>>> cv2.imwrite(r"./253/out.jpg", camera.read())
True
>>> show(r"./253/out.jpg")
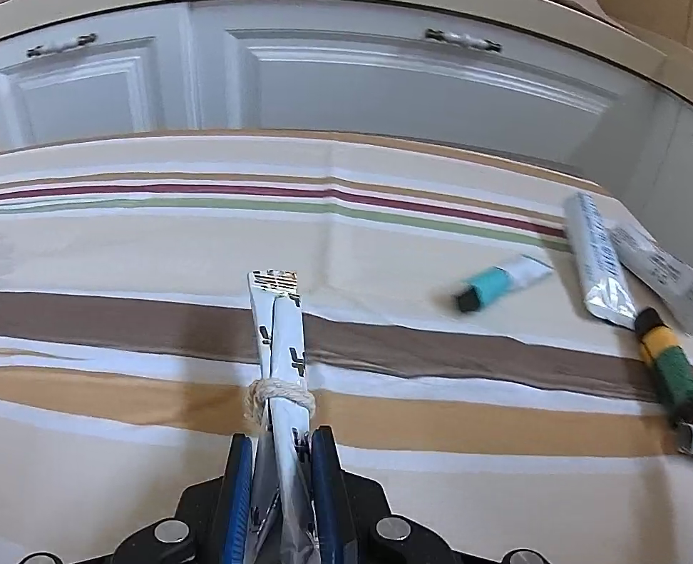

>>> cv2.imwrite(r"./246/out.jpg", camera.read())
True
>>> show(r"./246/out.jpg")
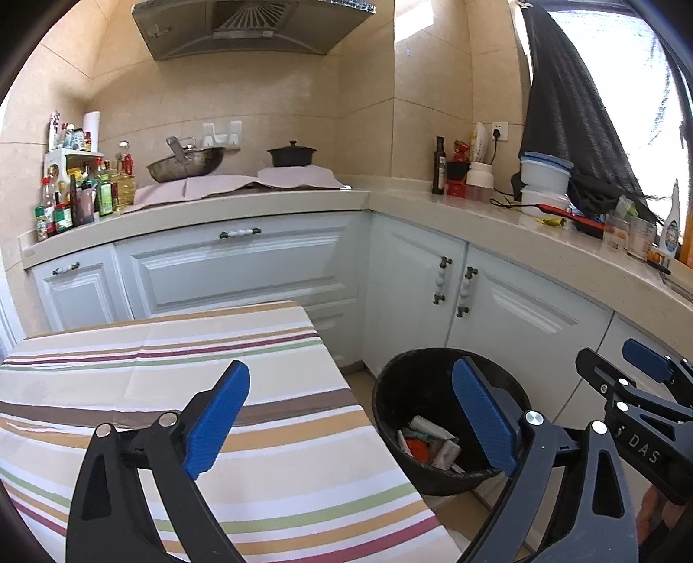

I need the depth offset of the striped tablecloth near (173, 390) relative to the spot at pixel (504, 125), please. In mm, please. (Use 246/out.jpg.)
-547 millimetres
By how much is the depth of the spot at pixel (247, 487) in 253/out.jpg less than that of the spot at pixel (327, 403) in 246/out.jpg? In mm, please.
185 millimetres
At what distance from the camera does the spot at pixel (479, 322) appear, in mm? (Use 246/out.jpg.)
535 millimetres
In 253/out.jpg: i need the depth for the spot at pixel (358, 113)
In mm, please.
655 millimetres
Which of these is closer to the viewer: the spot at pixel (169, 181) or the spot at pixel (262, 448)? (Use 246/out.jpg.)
The spot at pixel (262, 448)
